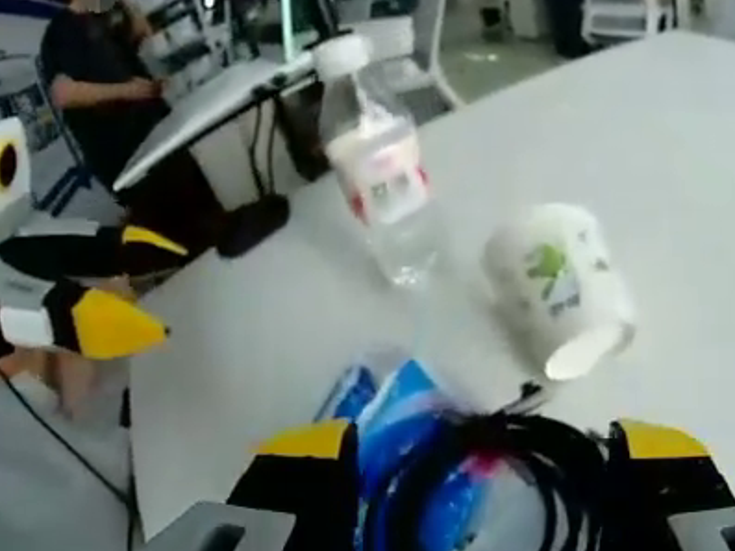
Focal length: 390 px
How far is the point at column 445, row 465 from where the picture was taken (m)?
The depth is 0.167 m.

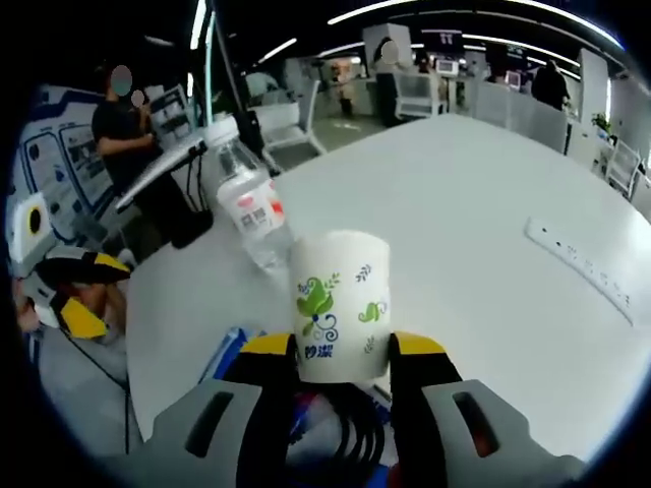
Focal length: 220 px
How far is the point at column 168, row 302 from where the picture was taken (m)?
The depth is 0.234 m.

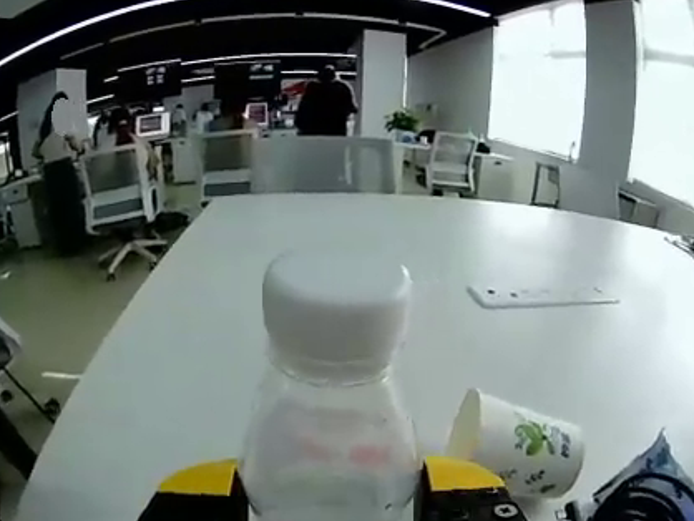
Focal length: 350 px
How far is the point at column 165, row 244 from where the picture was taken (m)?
The depth is 2.418 m.

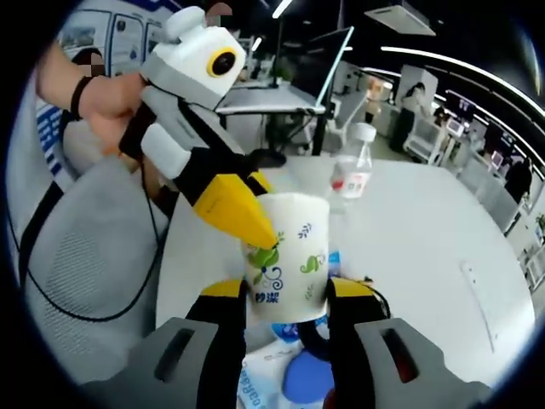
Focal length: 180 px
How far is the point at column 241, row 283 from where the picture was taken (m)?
The depth is 0.100 m.

